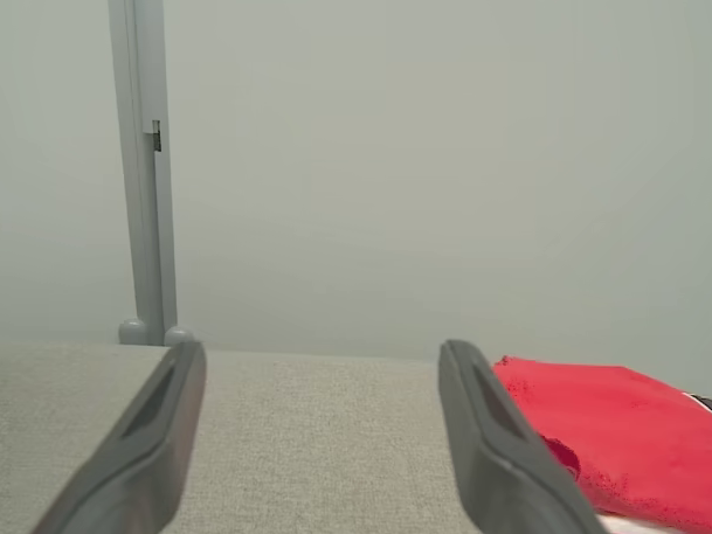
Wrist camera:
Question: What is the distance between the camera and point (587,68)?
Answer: The depth is 26.8 in.

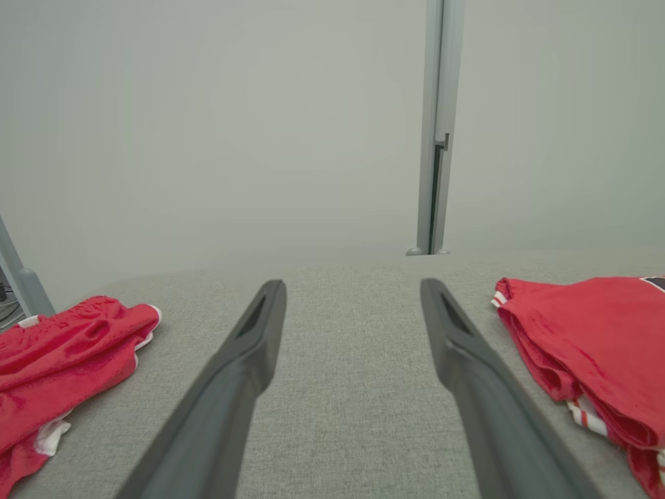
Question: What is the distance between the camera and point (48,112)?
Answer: The depth is 29.1 in.

